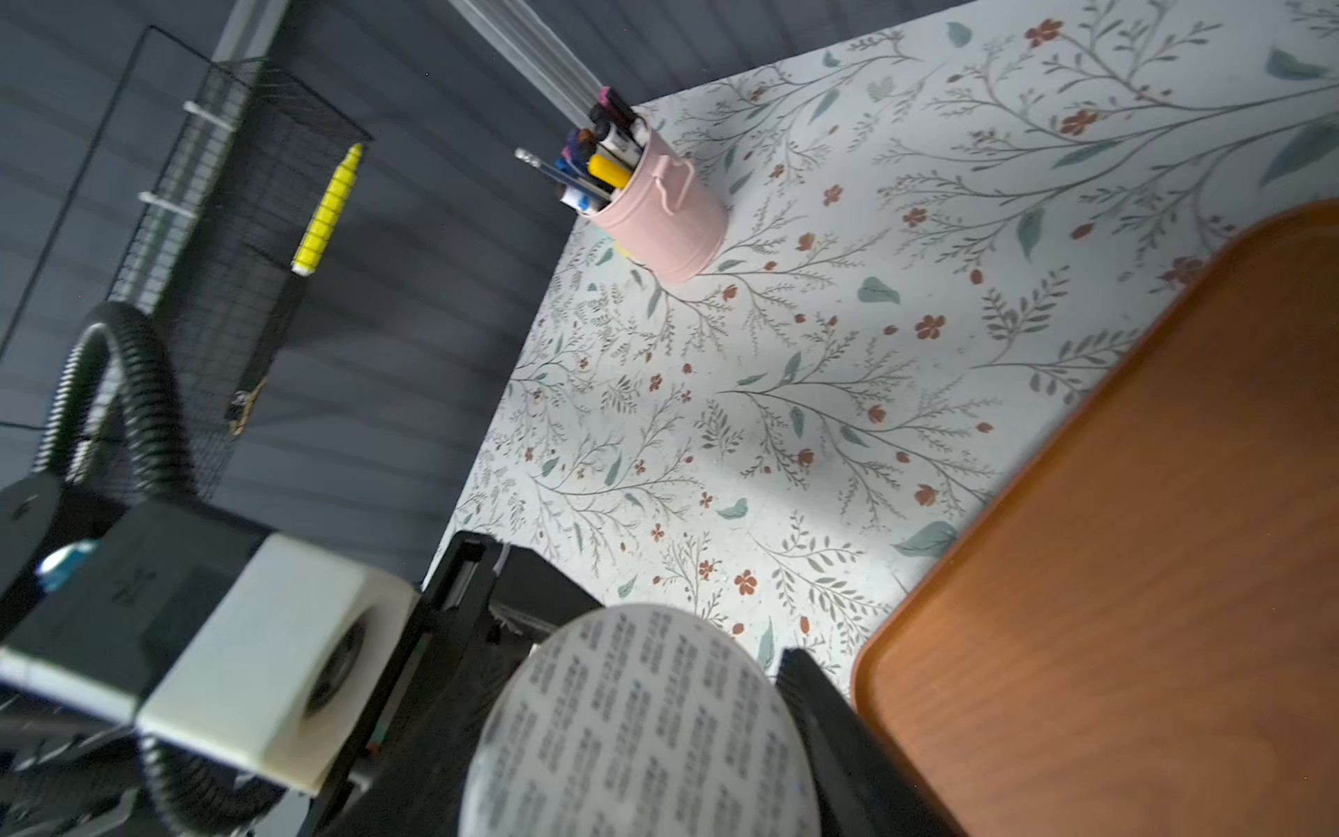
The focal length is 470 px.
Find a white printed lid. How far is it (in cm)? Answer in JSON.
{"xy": [639, 734], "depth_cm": 6.3}
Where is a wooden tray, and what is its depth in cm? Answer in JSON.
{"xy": [1099, 678], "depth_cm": 20.3}
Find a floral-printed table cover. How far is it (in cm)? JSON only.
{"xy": [983, 178], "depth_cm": 30.1}
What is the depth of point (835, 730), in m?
0.067
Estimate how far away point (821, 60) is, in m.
0.430
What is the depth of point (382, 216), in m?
0.578
